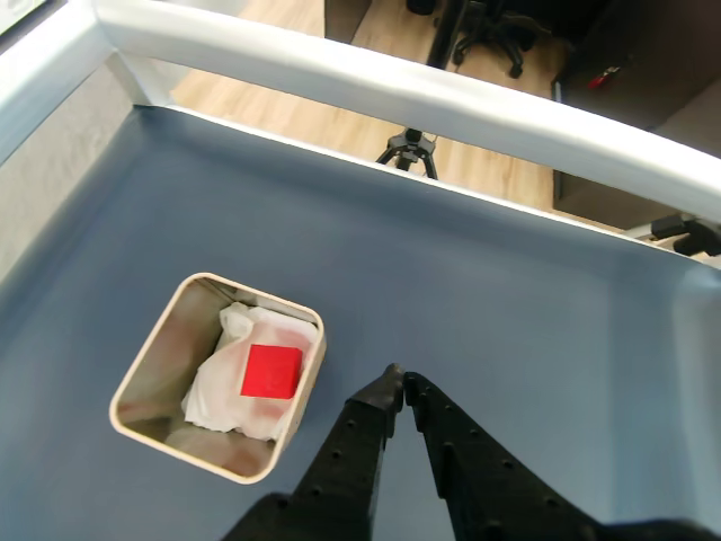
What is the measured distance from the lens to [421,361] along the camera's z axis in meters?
0.293

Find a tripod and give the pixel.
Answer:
(407,151)

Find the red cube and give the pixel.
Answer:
(273, 371)

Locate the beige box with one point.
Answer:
[140,366]

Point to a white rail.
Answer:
(373,90)
